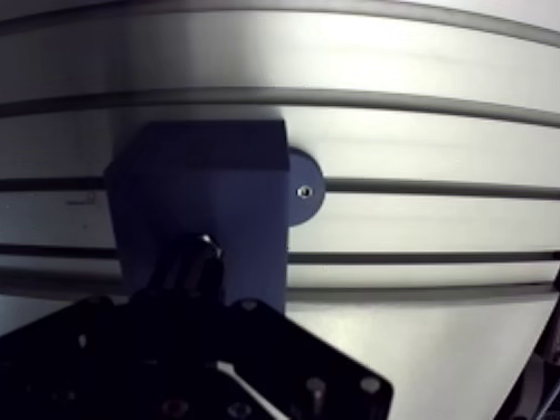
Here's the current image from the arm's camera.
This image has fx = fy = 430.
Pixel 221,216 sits 17.0 centimeters from the camera.
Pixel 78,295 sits 26.6 centimeters from the camera.
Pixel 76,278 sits 27.0 centimeters from the camera.
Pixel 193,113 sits 21.9 centimeters from the camera.
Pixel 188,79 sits 21.1 centimeters from the camera.
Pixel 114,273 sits 26.9 centimeters from the camera.
